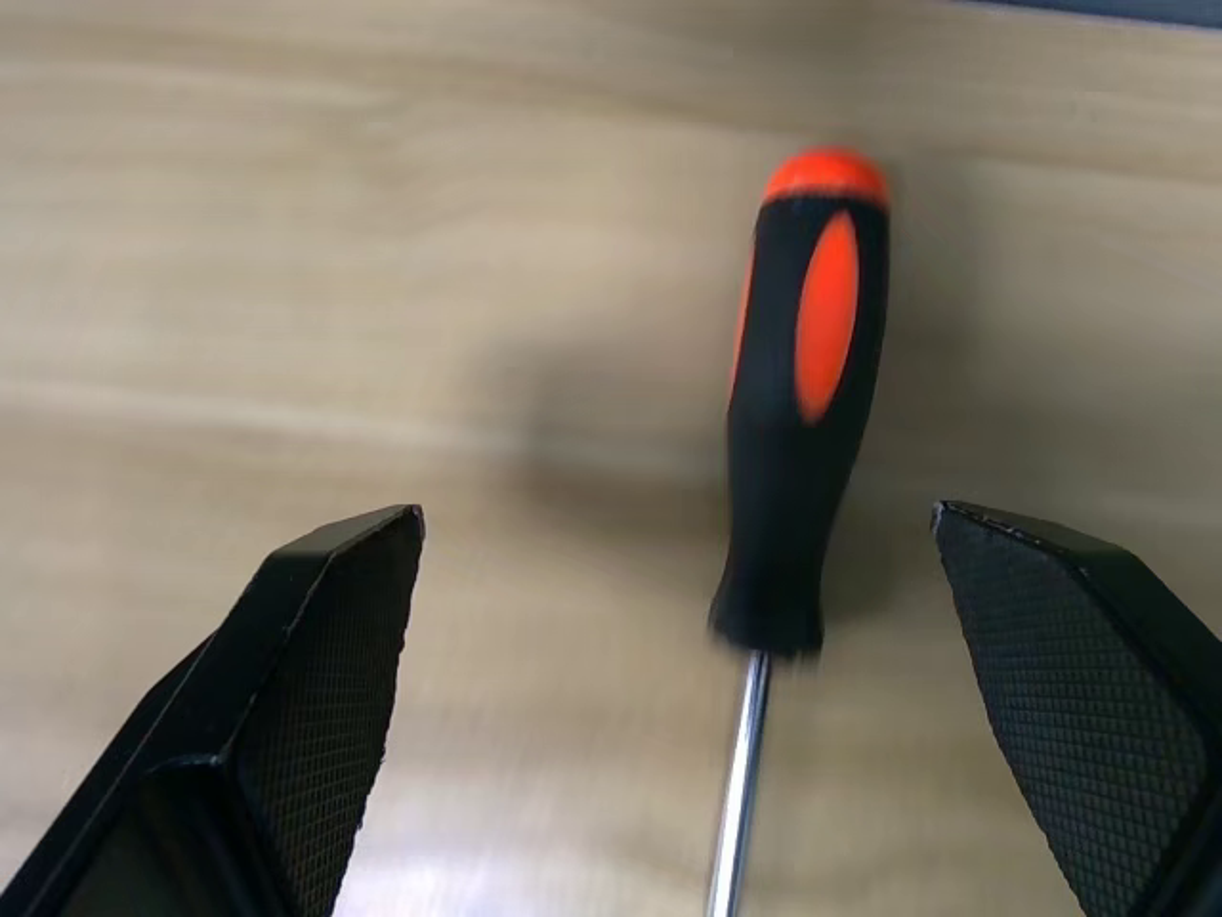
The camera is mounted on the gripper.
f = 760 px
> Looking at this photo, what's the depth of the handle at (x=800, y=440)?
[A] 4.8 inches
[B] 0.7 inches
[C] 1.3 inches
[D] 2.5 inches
[A]
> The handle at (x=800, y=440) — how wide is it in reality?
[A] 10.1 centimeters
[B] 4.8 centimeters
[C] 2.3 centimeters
[C]
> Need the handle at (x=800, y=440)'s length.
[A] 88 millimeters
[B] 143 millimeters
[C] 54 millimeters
[A]
